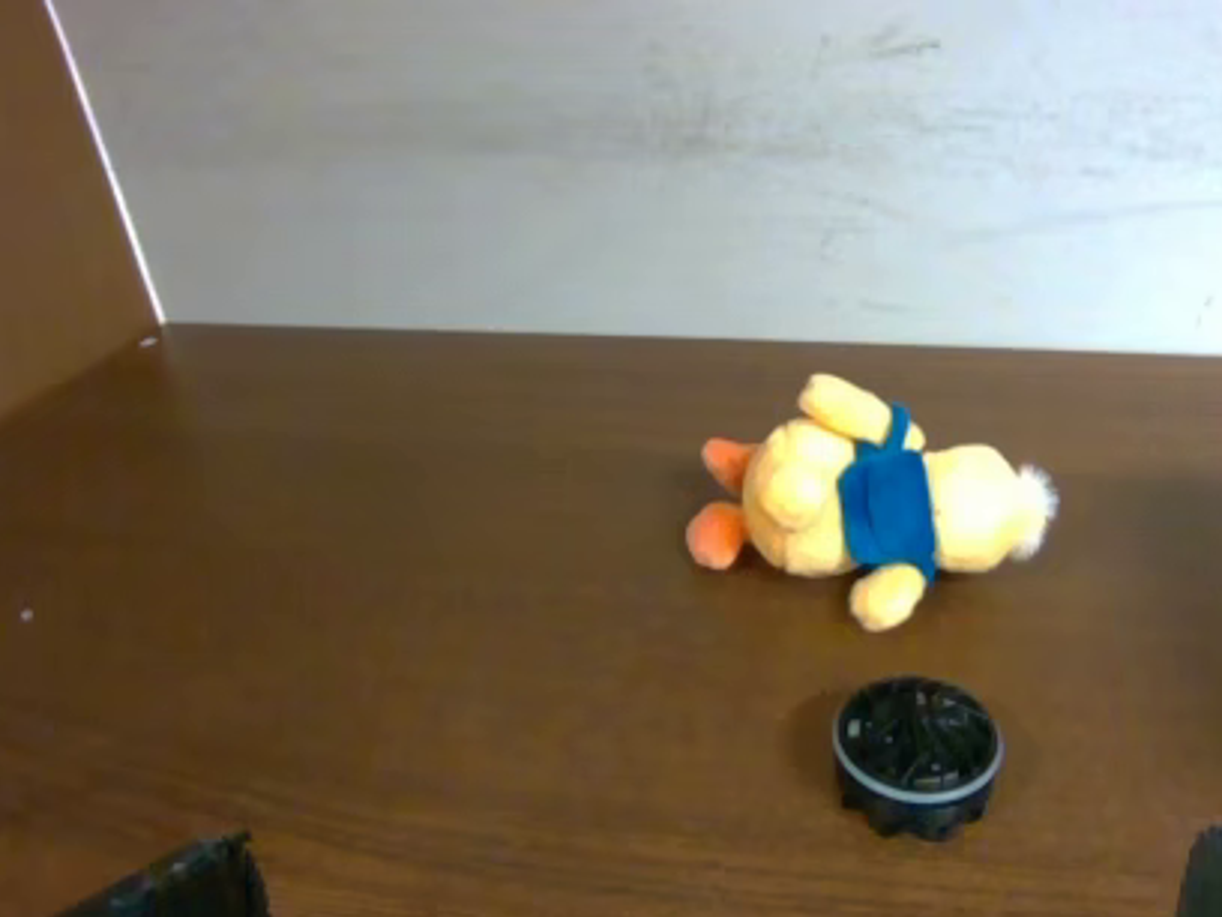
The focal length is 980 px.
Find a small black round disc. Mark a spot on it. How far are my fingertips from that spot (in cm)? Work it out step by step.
Where the fingertips would meet: at (720, 886), depth ≈ 9.5 cm
Small black round disc: at (915, 732), depth ≈ 30.7 cm
Ahead = object depth − fingertip depth = 30.7 − 9.5 = 21.2 cm
Right of the fingertips ≈ 5.9 cm
Down from the fingertips ≈ 2.6 cm
Distance = √(ahead² + right² + down²) = √(21.2² + 5.9² + 2.6²) = 22.2 cm
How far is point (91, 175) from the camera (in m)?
0.62
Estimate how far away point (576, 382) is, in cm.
57.6
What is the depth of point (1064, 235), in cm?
54.9
